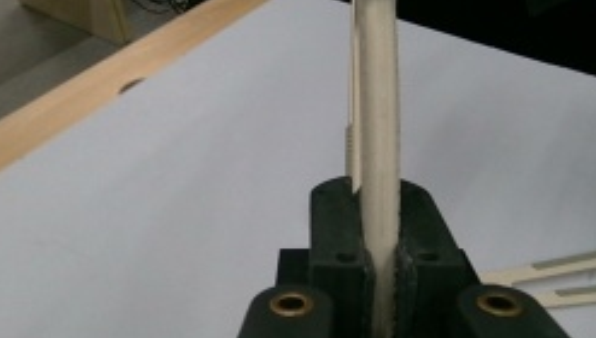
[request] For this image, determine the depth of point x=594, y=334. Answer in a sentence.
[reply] Point x=594, y=334 has a depth from the camera of 13 inches.
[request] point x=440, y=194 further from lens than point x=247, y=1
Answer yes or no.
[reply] No.
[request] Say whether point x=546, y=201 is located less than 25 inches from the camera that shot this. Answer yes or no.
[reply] Yes.
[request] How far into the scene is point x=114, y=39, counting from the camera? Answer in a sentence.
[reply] Point x=114, y=39 appears at a camera distance of 71 inches.
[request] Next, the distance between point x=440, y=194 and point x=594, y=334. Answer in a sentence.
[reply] The distance separating point x=440, y=194 and point x=594, y=334 is roughly 6 inches.
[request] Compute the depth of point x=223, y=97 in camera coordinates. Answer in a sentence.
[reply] Point x=223, y=97 sits 20 inches from the camera.
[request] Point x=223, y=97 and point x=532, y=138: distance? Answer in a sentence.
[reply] The actual distance between point x=223, y=97 and point x=532, y=138 is close to 11 inches.
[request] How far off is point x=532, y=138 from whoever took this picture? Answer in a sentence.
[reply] From the lens, point x=532, y=138 is about 18 inches away.
